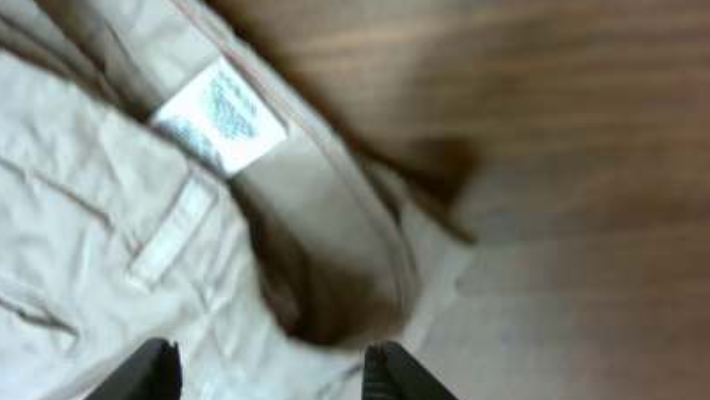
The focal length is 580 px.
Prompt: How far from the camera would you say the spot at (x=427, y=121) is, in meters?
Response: Around 0.218 m.

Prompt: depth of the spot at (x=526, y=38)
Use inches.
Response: Close to 7.9 in.

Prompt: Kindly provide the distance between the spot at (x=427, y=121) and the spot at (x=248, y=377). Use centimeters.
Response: My estimate is 11.7 cm.

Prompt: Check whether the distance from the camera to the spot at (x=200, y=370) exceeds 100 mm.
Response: Yes

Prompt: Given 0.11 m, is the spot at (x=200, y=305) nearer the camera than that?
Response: No

